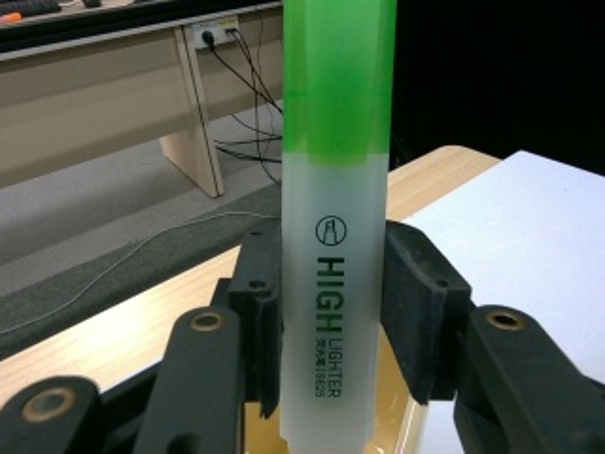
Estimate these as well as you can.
green highlighter position in the image	(x=337, y=218)
point-to-point distance the surface at (x=137, y=292)–the surface at (x=69, y=76) (m)	0.70
